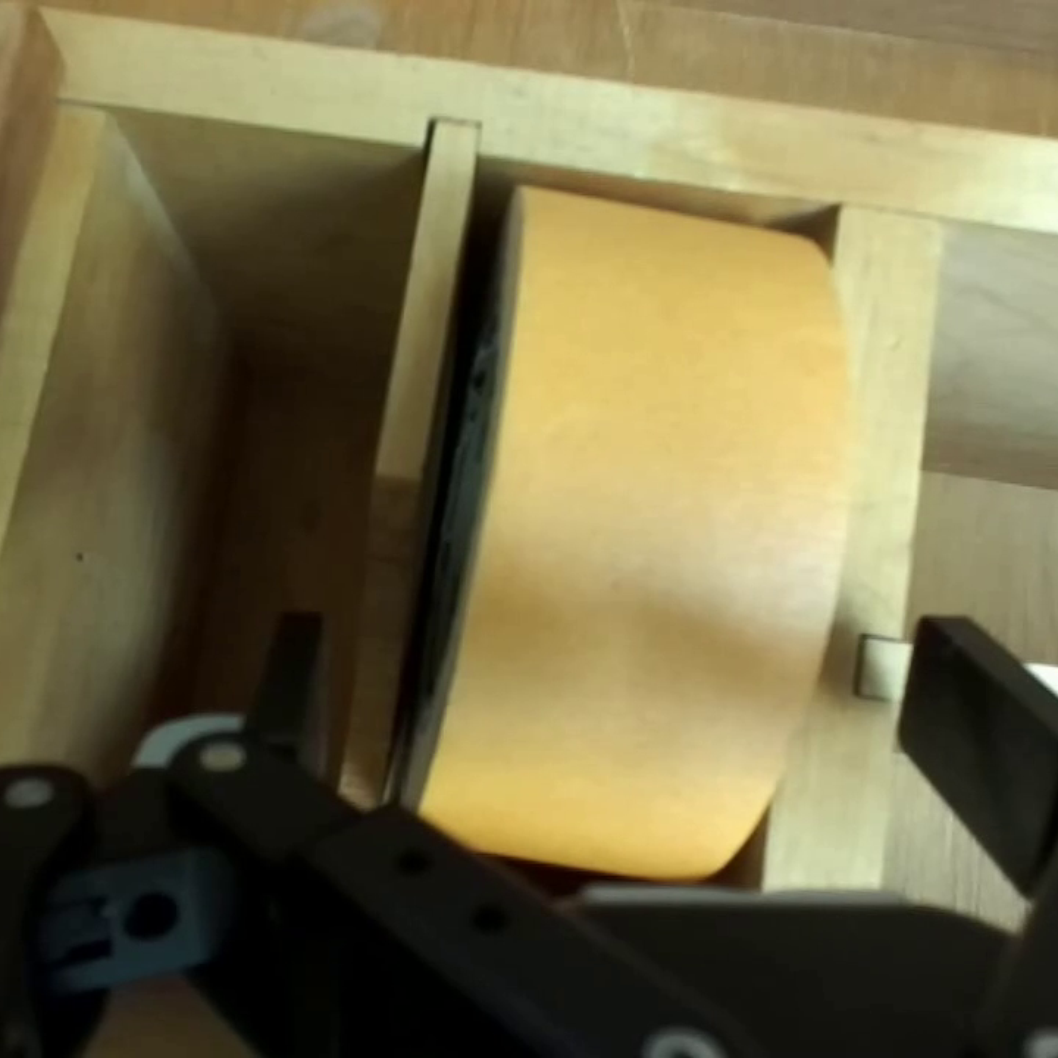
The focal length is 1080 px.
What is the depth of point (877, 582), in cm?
17.5
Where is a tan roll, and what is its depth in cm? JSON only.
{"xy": [651, 582], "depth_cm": 15.3}
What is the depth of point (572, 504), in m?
0.154
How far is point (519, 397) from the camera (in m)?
0.156
